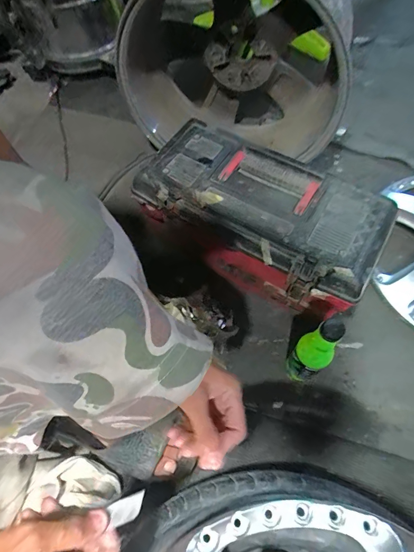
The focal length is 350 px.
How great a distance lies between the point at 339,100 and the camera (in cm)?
68.0

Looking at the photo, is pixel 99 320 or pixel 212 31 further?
pixel 212 31

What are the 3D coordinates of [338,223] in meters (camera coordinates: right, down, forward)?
(0.200, -0.080, 0.531)

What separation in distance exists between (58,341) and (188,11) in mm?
1275

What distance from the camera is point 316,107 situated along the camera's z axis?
76.4 centimetres

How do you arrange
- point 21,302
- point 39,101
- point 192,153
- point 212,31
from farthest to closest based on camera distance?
point 39,101, point 212,31, point 192,153, point 21,302

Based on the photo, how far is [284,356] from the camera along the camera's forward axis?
0.64 metres

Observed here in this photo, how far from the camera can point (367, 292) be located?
0.70 m

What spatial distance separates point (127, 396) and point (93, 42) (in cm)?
114.2

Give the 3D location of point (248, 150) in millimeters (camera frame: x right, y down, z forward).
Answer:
(75, -225, 629)

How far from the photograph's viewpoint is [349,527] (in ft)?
1.15

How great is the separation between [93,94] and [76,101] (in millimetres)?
62

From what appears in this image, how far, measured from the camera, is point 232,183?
0.59 m

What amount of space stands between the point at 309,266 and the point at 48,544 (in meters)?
0.43

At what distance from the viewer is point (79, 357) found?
0.15 meters

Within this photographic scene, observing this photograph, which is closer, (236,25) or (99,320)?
(99,320)

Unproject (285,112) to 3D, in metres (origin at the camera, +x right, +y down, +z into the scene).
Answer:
(0.193, -0.400, 0.855)

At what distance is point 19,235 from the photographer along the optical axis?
5.36 inches

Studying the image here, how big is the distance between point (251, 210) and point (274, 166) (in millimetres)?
114

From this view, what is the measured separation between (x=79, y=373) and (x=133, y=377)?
23 mm

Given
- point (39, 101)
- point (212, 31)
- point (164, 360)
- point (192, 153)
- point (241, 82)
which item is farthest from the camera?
point (39, 101)

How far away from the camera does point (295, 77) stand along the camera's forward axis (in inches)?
31.51

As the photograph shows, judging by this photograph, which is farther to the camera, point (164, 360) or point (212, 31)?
point (212, 31)
